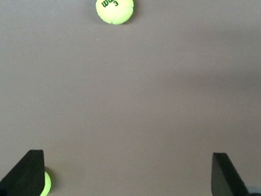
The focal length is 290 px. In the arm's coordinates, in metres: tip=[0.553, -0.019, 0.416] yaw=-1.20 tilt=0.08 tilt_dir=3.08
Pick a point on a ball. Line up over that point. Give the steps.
Ball: at (113, 6)
Going straight down, the gripper lands at: (148, 58)
Error right in the picture ~ -0.058 m
Error up in the picture ~ 0.103 m
Picture right, in the arm's axes = (cos(yaw), sin(yaw)) = (cos(-1.20), sin(-1.20)) = (0.362, -0.932)
Picture up, in the arm's axes = (-sin(yaw), cos(yaw)) = (0.932, 0.362)
Move = error right * picture right + error up * picture up = -0.058 * (0.362, -0.932) + 0.103 * (0.932, 0.362) = (0.075, 0.091) m
Target = tip + move = (0.553, -0.019) + (0.075, 0.091) = (0.628, 0.072) m
Length of the move = sqrt(0.075**2 + 0.091**2) = 0.118 m
Already lined up (within 0.02 m)? 0.118 >= 0.02, so no
